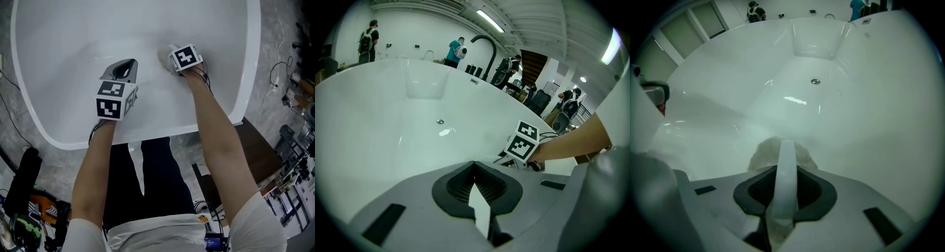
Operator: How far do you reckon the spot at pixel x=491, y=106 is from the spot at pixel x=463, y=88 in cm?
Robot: around 34.5 cm
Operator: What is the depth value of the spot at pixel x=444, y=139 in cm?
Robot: around 53.0 cm
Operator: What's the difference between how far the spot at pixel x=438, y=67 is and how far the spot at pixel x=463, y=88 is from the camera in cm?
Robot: around 15.9 cm
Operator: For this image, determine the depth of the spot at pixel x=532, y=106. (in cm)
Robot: around 161.4 cm
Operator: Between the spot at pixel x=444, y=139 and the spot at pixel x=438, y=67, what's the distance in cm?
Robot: around 91.4 cm
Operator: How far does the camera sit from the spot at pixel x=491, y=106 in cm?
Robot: around 41.7 cm
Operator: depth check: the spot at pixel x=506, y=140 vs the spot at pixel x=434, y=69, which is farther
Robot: the spot at pixel x=434, y=69
